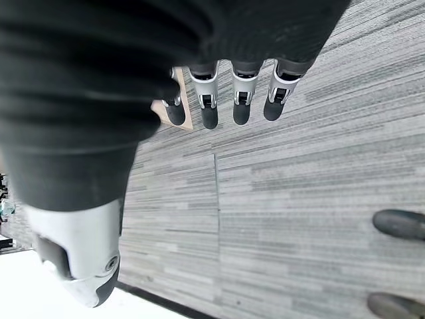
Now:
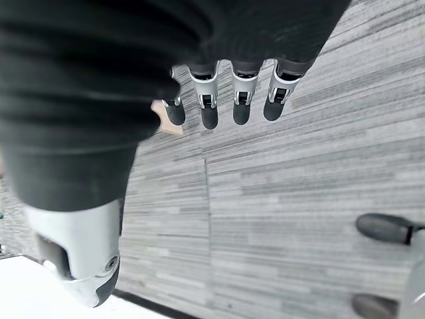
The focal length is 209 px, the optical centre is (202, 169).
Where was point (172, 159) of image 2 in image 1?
[182, 155]
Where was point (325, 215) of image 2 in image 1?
[340, 212]
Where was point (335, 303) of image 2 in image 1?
[348, 302]
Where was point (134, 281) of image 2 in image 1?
[142, 276]
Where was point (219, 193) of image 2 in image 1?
[229, 189]
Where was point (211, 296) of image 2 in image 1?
[219, 292]
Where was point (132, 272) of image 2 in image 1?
[140, 267]
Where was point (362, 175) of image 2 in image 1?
[379, 170]
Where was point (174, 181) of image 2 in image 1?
[184, 177]
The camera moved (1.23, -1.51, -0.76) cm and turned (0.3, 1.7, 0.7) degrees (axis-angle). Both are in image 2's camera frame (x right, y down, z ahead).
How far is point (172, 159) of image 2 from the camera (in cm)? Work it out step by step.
Same point in image 1: (182, 155)
Lens distortion: small
Corrected for the turn = (182, 155) rotated by (-0.3, -1.7, -0.7) degrees = (176, 156)
Parallax in x = 176 - 172 = 4 px, too small to triangulate
Estimated depth ~ 92.8 cm
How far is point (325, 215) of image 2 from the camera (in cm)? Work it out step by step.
Same point in image 1: (340, 212)
Lens distortion: small
Corrected for the turn = (340, 212) rotated by (-0.3, -1.7, -0.7) degrees = (332, 211)
Parallax in x = 332 - 325 = 7 px, too small to triangulate
Estimated depth ~ 57.8 cm
